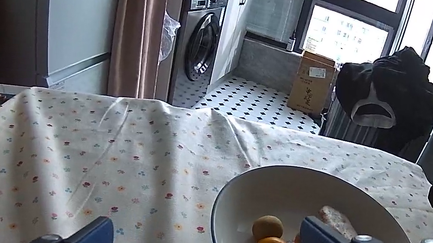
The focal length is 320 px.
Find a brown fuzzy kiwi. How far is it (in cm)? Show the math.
Pixel: (267, 227)
Opposite edges: (252, 230), (282, 224)
Span in the image = sqrt((282 - 252)**2 + (230 - 224)**2) = 31 px
Real span ~ 2.8 cm
Distance from the camera = focal length * real span / span in the image = 320 * 2.8 / 31 = 28.9 cm
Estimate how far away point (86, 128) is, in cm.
39.3
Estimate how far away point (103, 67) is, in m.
1.106
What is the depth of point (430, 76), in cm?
146.1
